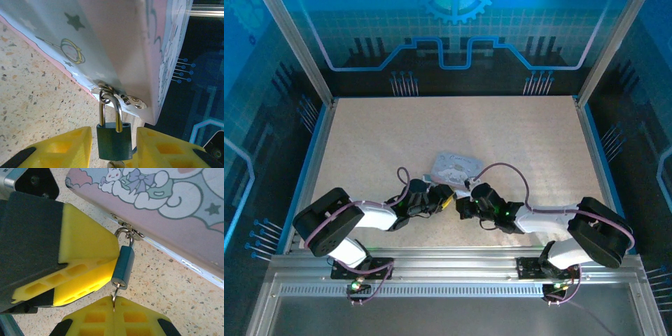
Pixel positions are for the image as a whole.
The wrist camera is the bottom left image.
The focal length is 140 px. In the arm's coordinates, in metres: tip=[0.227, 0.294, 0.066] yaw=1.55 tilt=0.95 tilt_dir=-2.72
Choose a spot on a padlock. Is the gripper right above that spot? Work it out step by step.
Padlock: at (123, 267)
Spot straight below the gripper: (143, 304)
Gap right in the picture ≈ 0.014 m, ignoring height (the point only appears left of the landing spot because of the viewpoint)
Gap up in the picture ≈ 0.022 m
Picture right, in the arm's axes = (cos(yaw), sin(yaw)) = (cos(1.55), sin(1.55)) = (0.021, 1.000)
Picture up, in the arm's axes = (-sin(yaw), cos(yaw)) = (-1.000, 0.021)
Move = gap right × picture right + gap up × picture up = 0.014 × (0.021, 1.000) + 0.022 × (-1.000, 0.021) = (-0.022, 0.014) m
Goal = tip + move = (0.227, 0.294) + (-0.022, 0.014) = (0.205, 0.308) m
Distance to move = √((-0.022)² + 0.014²) = 0.026 m
Lined up (within 0.02 m)? 0.026 ≥ 0.02, so no
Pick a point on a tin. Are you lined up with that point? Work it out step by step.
Tin: at (168, 220)
Spot straight below the gripper: (143, 304)
Gap right in the picture ≈ 0.044 m
Gap up in the picture ≈ 0.040 m
Picture right, in the arm's axes = (cos(yaw), sin(yaw)) = (cos(1.55), sin(1.55)) = (0.021, 1.000)
Picture up, in the arm's axes = (-sin(yaw), cos(yaw)) = (-1.000, 0.021)
Move = gap right × picture right + gap up × picture up = 0.044 × (0.021, 1.000) + 0.040 × (-1.000, 0.021) = (-0.039, 0.045) m
Goal = tip + move = (0.227, 0.294) + (-0.039, 0.045) = (0.188, 0.339) m
Distance to move = √((-0.039)² + 0.045²) = 0.060 m
Lined up (within 0.02 m)? 0.060 ≥ 0.02, so no
